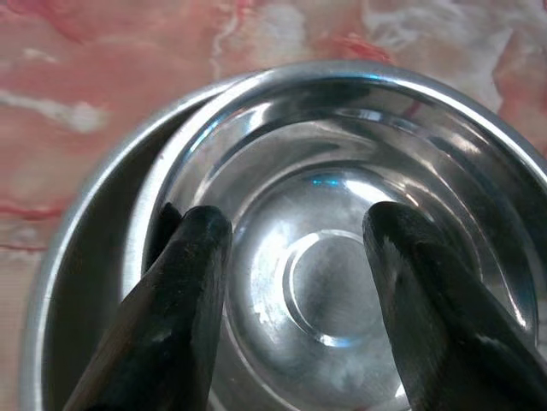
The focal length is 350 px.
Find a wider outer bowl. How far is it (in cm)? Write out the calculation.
Pixel: (74, 299)
Edge pixels: (19, 392), (179, 100)
Size in pixels = sqrt((179 - 19)^2 + (392 - 100)^2) = 333 px
Physical size: about 10.6 cm
Distance from the camera = focal length * physical size / size in pixels = 350 * 10.6 / 333 = 11.1 cm
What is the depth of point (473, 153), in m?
0.14
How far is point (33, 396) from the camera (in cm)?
8.9
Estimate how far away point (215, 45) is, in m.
0.19
